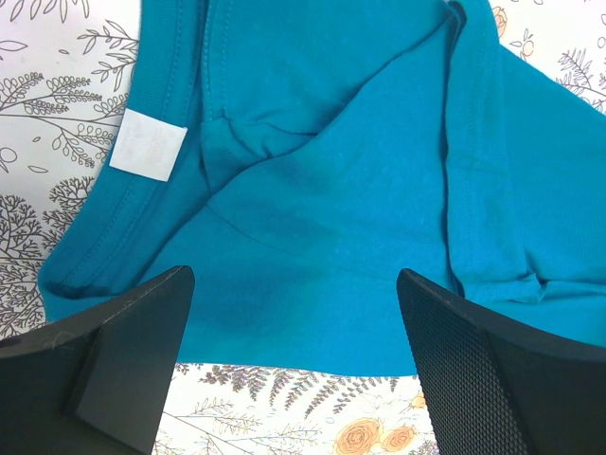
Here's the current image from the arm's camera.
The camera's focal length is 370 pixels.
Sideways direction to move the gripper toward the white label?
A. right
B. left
B. left

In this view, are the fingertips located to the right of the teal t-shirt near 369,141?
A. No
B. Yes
A. No

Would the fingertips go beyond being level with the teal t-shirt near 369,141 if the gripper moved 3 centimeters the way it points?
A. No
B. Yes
A. No

